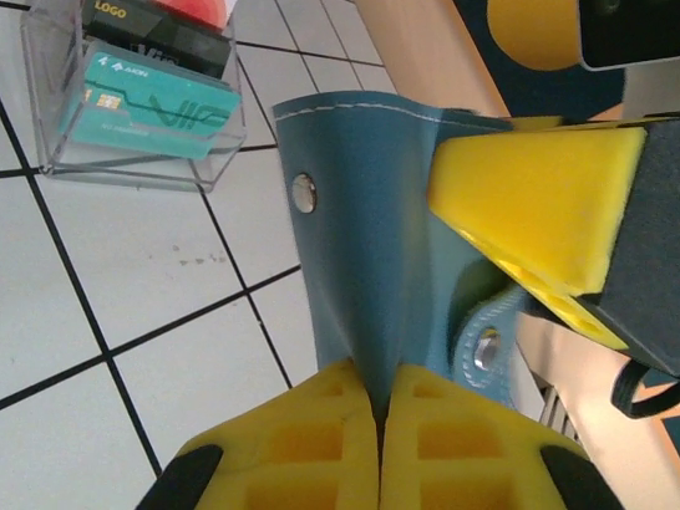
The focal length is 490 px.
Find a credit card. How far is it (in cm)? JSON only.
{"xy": [121, 18], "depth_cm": 25.7}
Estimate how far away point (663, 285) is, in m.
0.102
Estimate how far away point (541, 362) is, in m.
0.698
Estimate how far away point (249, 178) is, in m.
0.371
